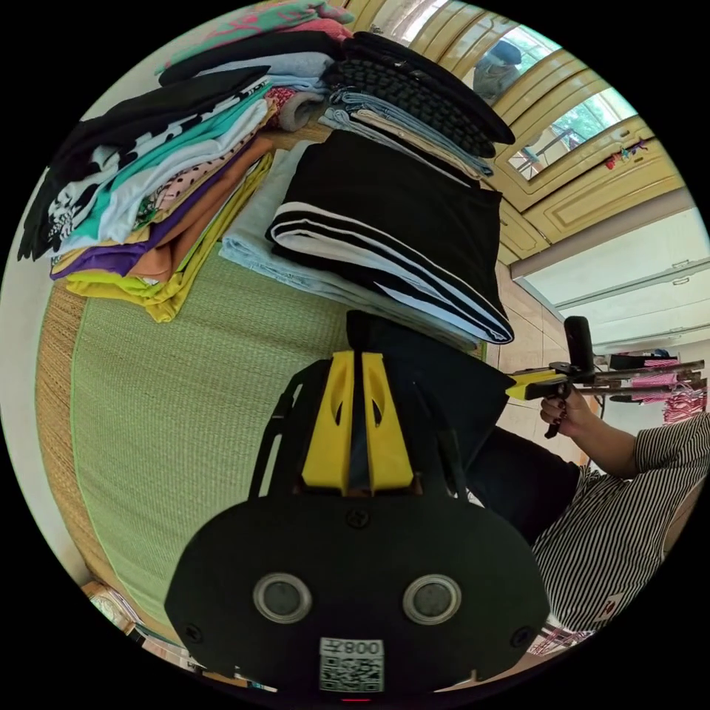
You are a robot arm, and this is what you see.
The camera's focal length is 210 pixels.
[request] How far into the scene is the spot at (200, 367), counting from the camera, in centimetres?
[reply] 23.0
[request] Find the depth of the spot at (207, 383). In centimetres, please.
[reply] 23.1
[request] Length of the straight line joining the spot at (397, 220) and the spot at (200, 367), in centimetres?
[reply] 30.0
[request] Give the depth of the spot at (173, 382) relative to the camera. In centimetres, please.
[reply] 21.7
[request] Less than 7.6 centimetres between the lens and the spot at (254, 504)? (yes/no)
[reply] Yes.
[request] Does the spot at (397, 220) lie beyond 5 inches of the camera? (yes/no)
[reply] Yes.
